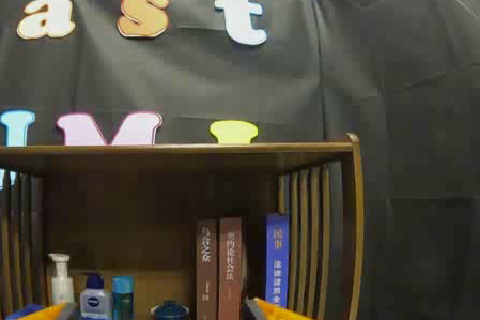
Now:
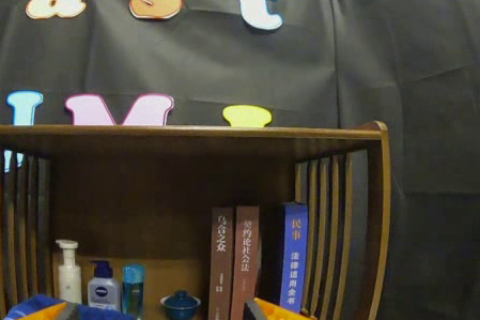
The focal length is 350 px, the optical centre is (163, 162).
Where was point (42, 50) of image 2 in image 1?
[33, 70]
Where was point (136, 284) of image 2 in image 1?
[126, 294]
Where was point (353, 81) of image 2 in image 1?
[337, 93]
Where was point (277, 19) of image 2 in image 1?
[262, 34]
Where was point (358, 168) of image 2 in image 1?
[334, 179]
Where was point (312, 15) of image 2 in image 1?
[296, 28]
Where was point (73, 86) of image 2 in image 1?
[64, 105]
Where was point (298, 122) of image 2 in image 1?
[282, 136]
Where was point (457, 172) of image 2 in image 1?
[441, 178]
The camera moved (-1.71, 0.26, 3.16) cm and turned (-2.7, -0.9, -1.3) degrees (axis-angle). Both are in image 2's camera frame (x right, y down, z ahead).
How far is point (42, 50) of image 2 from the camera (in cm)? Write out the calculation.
In image 1: (33, 70)
Lens distortion: too large to triangulate
Depth by eye ≈ 113.1 cm
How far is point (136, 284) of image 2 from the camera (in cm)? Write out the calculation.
In image 1: (126, 294)
Lens distortion: too large to triangulate
Depth by eye ≈ 58.3 cm
